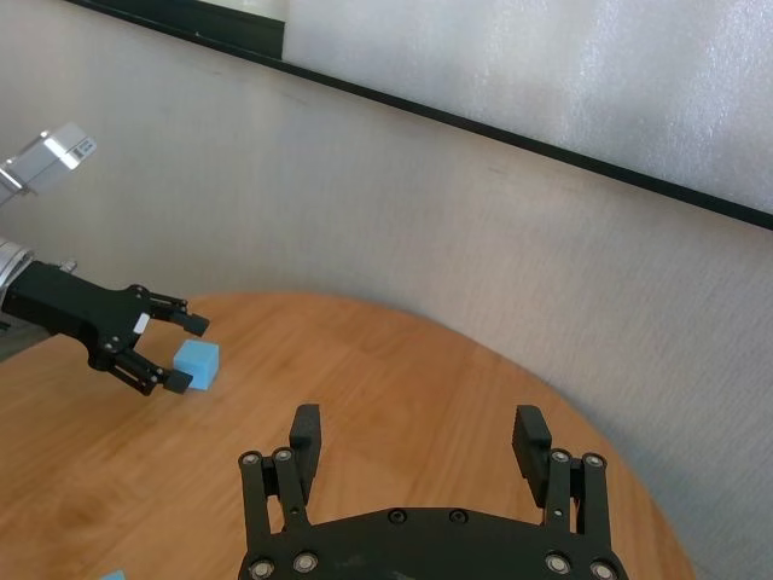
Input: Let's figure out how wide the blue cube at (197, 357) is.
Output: about 3.8 cm
